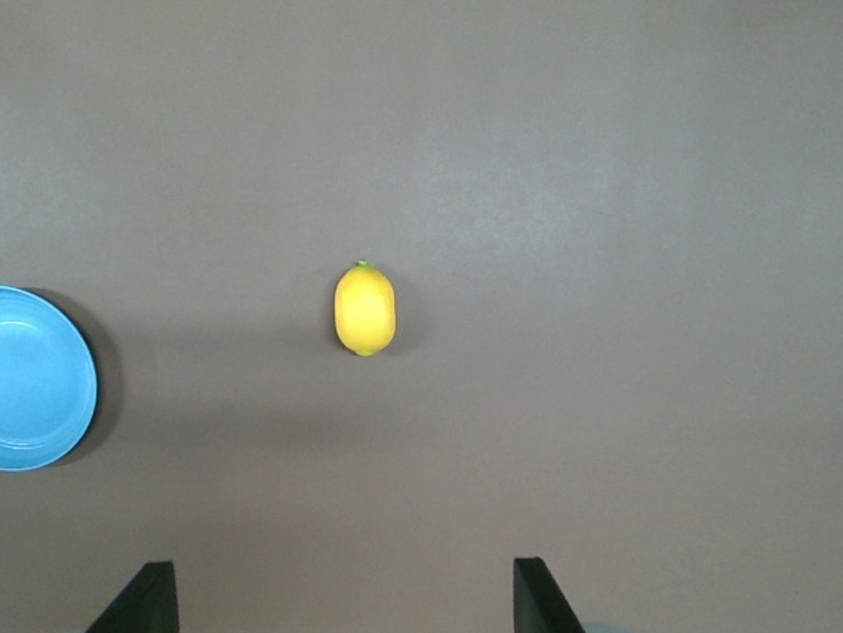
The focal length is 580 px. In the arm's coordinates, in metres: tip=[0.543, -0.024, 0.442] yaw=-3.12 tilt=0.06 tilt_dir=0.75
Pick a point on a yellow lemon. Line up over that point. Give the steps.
Yellow lemon: pixel (366, 319)
Going straight down, the gripper lands at: (388, 348)
Offset right in the picture ≈ -0.019 m
Offset up in the picture ≈ 0.036 m
Picture right, in the arm's axes = (cos(yaw), sin(yaw)) = (cos(-3.12), sin(-3.12)) = (-1.000, -0.022)
Picture up, in the arm's axes = (-sin(yaw), cos(yaw)) = (0.022, -1.000)
Move = offset right × picture right + offset up × picture up = -0.019 × (-1.000, -0.022) + 0.036 × (0.022, -1.000) = (0.020, -0.036) m
New position = tip + move = (0.543, -0.024) + (0.020, -0.036) = (0.563, -0.060) m
Length of the move = √(0.020² + (-0.036)²) = 0.041 m
Lined up to begin with (within 0.02 m)? 0.041 ≥ 0.02, so no
